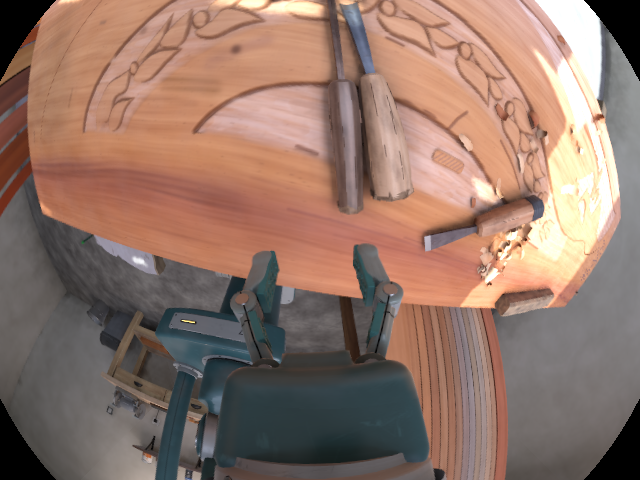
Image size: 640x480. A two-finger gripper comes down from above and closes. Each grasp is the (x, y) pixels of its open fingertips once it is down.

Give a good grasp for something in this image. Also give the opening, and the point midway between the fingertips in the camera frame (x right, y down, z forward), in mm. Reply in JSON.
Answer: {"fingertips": [[481, 240], [495, 193]], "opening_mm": 74, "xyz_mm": [233, -30, 232]}

